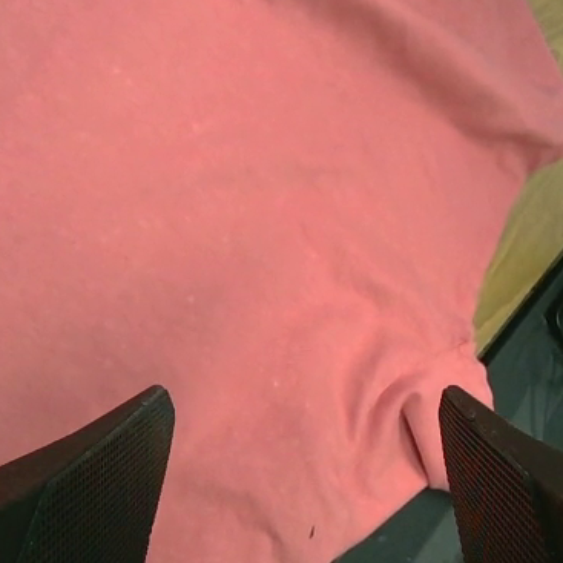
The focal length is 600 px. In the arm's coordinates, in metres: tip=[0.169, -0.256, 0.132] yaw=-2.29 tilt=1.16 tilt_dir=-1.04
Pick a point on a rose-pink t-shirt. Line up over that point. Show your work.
Rose-pink t-shirt: at (223, 175)
Going straight down, the gripper lands at: (141, 413)
Offset right in the picture: about 0.031 m
Offset up in the picture: about 0.110 m
Picture right, in the arm's axes = (cos(yaw), sin(yaw)) = (cos(-2.29), sin(-2.29)) = (-0.659, -0.752)
Picture up, in the arm's axes = (-sin(yaw), cos(yaw)) = (0.752, -0.659)
Move = offset right * picture right + offset up * picture up = 0.031 * (-0.659, -0.752) + 0.110 * (0.752, -0.659) = (0.062, -0.096) m
New position = tip + move = (0.169, -0.256) + (0.062, -0.096) = (0.231, -0.352) m
Length of the move = sqrt(0.062^2 + (-0.096)^2) = 0.114 m
Lined up to begin with (within 0.02 m)? 0.114 >= 0.02, so no
